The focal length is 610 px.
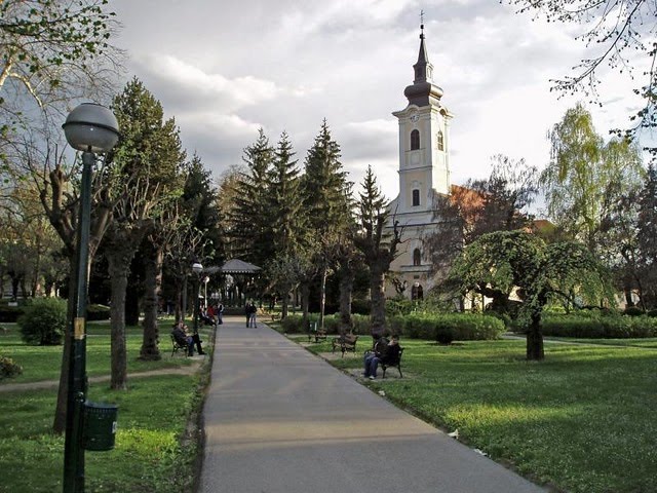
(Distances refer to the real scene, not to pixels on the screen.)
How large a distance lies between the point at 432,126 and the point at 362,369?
175 feet

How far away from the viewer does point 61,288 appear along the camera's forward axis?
51875 millimetres

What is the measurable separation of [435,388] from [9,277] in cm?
6463

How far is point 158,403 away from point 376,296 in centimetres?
1178

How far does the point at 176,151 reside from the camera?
4244 cm

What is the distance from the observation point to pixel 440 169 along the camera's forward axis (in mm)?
67562

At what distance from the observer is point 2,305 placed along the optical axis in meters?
42.8

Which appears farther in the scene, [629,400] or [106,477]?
[629,400]

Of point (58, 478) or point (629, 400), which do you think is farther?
point (629, 400)

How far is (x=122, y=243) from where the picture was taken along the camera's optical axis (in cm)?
1302

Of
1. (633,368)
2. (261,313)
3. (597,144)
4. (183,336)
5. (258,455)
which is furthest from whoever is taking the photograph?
(261,313)

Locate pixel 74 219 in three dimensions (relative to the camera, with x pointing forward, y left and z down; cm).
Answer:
(978, 406, -43)

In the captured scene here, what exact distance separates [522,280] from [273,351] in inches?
352

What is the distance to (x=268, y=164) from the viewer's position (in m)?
65.2

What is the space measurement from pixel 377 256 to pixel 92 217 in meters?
11.5

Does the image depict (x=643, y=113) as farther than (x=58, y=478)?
Yes

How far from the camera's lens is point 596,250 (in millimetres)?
35406

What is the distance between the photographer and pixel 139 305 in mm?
40938

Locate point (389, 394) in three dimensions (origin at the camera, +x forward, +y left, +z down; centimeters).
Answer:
(1211, -121, 293)

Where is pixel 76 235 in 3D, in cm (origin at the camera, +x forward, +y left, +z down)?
(879, 362, -15)

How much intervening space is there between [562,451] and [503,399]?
3990mm

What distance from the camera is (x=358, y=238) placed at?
22328 millimetres

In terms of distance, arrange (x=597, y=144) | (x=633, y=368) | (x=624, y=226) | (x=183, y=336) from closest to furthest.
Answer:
(x=633, y=368), (x=183, y=336), (x=624, y=226), (x=597, y=144)
